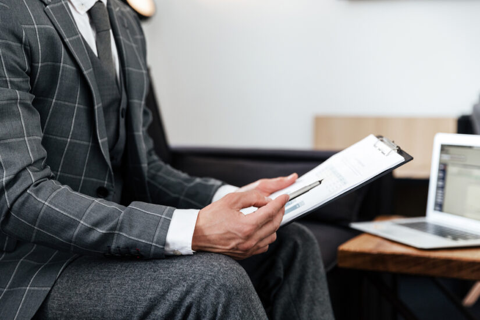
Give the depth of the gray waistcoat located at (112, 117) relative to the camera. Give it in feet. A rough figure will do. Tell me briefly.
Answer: 4 feet.
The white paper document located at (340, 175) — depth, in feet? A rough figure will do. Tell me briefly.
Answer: 4 feet.
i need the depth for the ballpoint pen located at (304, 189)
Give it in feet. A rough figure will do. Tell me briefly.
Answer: 4 feet from the camera.
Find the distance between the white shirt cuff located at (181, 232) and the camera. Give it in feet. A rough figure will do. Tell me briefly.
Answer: About 4 feet.
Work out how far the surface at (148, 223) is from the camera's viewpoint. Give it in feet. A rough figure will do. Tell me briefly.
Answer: 4 feet.
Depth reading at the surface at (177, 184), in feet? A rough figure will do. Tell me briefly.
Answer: The camera is 5 feet from the surface at (177, 184).
